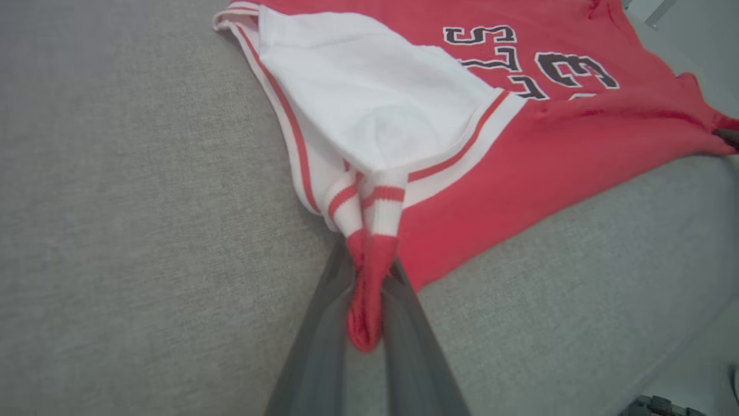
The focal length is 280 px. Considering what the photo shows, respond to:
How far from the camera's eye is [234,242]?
0.361ft

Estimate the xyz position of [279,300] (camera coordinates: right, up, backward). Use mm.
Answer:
(-32, -37, -105)

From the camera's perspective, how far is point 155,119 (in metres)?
0.126

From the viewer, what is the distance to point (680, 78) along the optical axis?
25.6 centimetres

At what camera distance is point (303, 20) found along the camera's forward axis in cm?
15.7

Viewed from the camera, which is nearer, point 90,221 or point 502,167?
point 90,221

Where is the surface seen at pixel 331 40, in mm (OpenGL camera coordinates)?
(-19, 86, -153)

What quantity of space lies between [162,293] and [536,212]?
0.555 feet

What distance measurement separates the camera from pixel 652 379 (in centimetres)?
13.1

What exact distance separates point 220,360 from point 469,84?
0.171m

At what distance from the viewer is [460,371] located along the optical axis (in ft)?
0.357

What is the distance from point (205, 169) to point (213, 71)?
0.060m

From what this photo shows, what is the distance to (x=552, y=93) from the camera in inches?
7.35

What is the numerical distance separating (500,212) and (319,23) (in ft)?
0.460

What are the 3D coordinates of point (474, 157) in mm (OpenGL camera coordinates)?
(55, 21, -144)

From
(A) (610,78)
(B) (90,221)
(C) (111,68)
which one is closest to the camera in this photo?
(B) (90,221)

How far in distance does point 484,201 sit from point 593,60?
0.642 ft

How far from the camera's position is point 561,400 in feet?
0.375

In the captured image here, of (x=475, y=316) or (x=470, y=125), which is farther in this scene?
(x=470, y=125)

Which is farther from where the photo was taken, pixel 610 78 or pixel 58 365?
pixel 610 78

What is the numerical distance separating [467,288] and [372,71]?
0.117 metres

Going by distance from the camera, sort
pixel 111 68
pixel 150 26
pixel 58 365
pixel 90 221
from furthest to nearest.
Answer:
pixel 150 26 → pixel 111 68 → pixel 90 221 → pixel 58 365

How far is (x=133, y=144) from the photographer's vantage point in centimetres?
11.9
